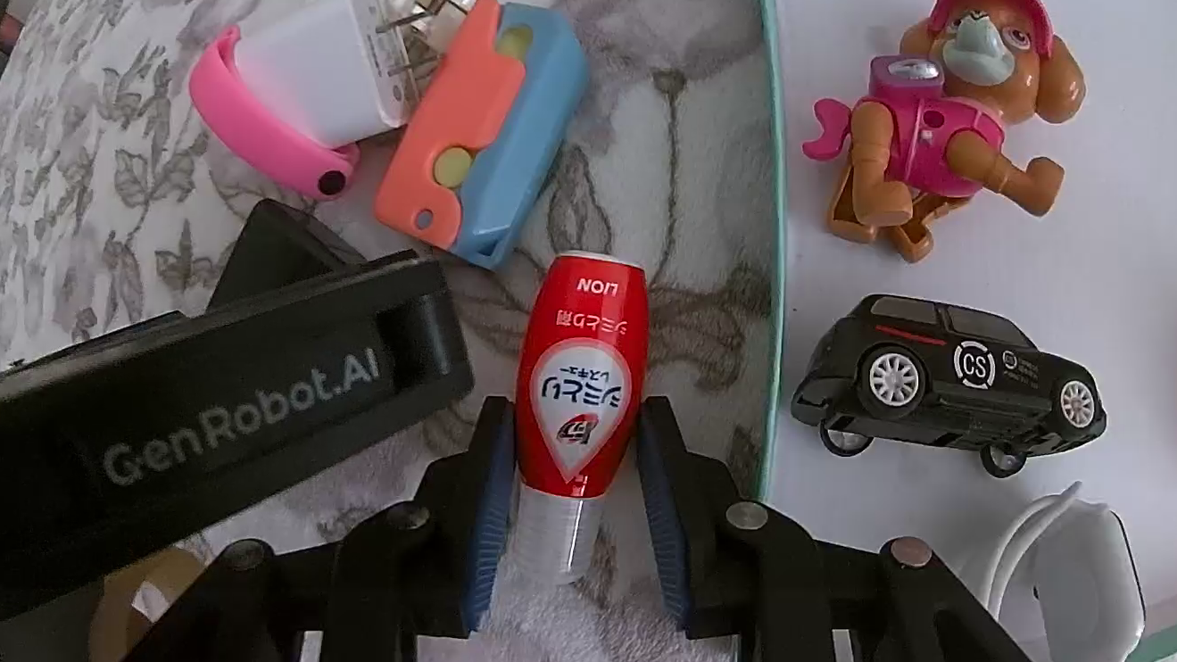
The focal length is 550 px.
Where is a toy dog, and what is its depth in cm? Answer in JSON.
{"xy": [985, 64], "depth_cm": 8.6}
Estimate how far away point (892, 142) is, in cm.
9.9
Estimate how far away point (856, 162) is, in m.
0.102
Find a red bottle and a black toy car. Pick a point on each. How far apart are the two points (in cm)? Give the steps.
Red bottle: pixel (588, 330), depth ≈ 11.2 cm
Black toy car: pixel (906, 370), depth ≈ 8.2 cm
Difference in the image plane ≈ 5.5 cm
Depth difference = 11.2 - 8.2 = 3.0 cm
Straight-line distance = sqrt(difference in the image plane^2 + depth difference^2) = sqrt(5.5^2 + 3.0^2) = 6.3 cm
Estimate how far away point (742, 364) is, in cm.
12.3
